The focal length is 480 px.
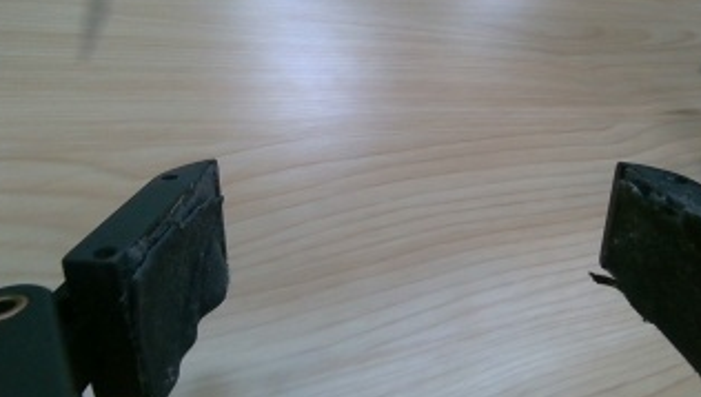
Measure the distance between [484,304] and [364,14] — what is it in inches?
7.09

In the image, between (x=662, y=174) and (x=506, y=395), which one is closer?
(x=662, y=174)

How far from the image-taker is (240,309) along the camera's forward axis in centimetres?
13.9

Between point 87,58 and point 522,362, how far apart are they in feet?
0.648

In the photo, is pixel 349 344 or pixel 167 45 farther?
pixel 167 45

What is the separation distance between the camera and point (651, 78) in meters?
0.283

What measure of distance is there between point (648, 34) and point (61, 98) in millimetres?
361

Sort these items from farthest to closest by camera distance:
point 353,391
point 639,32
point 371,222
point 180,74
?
1. point 639,32
2. point 180,74
3. point 371,222
4. point 353,391

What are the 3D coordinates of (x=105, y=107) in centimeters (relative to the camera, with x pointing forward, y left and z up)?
(18.0, 9.1, 3.4)

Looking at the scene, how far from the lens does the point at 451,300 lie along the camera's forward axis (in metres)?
0.153

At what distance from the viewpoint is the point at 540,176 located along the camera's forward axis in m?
0.202

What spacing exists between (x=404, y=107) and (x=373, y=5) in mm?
93

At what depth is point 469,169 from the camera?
19.6 centimetres

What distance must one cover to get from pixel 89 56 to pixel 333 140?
106mm

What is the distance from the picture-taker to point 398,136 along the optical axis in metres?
0.201

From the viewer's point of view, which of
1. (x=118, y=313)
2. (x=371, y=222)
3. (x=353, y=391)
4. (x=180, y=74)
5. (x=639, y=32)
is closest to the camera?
(x=118, y=313)

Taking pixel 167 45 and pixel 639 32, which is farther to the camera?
pixel 639 32

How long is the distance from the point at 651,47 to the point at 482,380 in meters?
0.287

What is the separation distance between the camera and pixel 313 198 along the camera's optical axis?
0.171m

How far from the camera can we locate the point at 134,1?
22.9 cm

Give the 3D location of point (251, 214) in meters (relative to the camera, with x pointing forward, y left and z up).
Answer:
(0.161, 0.032, -0.005)

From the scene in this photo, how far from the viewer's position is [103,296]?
65 millimetres

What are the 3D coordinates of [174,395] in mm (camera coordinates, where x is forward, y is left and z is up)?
(121, 43, -48)
